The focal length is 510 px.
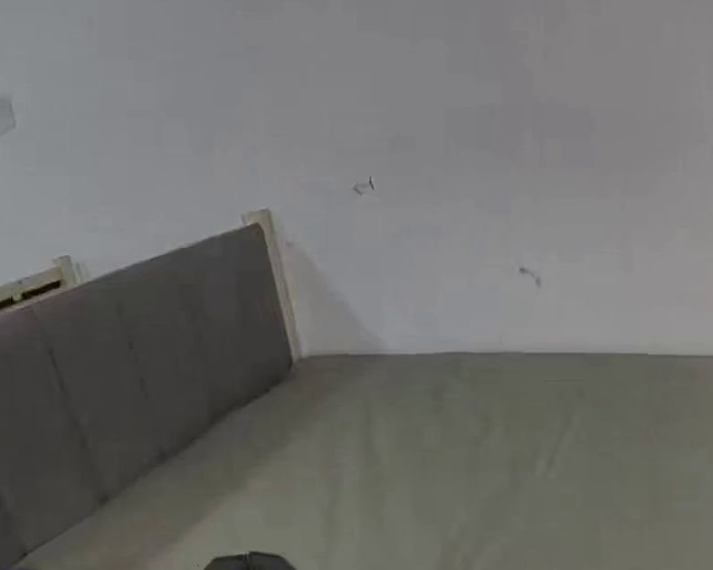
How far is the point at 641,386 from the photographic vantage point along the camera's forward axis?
32.85 inches

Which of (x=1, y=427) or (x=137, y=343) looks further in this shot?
(x=137, y=343)

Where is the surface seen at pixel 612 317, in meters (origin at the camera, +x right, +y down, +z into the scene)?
(0.526, 0.051, 0.984)

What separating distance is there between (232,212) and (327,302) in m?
0.344

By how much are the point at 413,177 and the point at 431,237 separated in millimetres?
132

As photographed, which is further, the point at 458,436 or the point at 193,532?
the point at 458,436

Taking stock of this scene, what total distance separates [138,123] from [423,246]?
0.879 m

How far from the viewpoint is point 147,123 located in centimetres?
133.5

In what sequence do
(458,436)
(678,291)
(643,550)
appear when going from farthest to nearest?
(678,291) → (458,436) → (643,550)

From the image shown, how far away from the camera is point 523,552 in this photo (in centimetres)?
51.5

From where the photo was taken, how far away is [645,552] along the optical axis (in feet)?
1.545

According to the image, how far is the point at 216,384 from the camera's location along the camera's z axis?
100.8 centimetres

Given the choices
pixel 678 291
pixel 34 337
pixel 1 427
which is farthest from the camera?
pixel 678 291

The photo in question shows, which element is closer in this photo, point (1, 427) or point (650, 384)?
point (1, 427)

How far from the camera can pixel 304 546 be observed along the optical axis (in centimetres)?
58.2

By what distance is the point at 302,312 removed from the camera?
130.3 centimetres

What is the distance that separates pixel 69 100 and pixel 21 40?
0.378 meters

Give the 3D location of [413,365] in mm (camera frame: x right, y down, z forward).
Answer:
(126, 173, 1115)

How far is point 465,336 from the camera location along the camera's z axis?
113.7cm

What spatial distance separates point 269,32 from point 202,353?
0.758m

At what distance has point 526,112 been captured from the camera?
0.955 m

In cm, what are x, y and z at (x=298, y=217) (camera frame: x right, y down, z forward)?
(-13.7, -16.3, 123.0)

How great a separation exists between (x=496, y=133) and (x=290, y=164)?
480 mm
